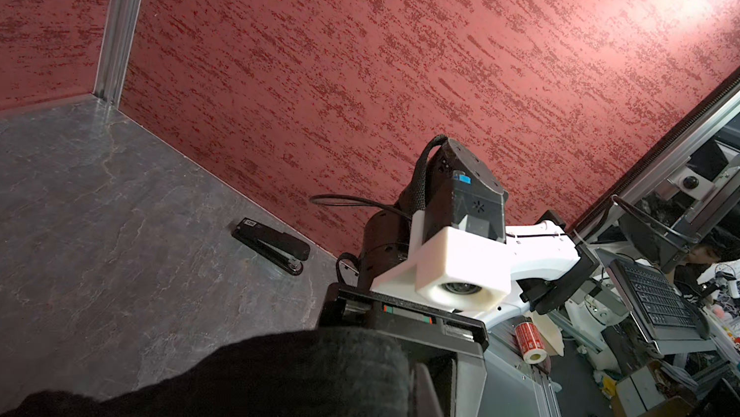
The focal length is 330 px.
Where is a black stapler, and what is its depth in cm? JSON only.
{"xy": [278, 247], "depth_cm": 66.5}
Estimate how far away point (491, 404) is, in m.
0.744
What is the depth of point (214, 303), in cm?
54.6
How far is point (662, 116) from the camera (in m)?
0.622
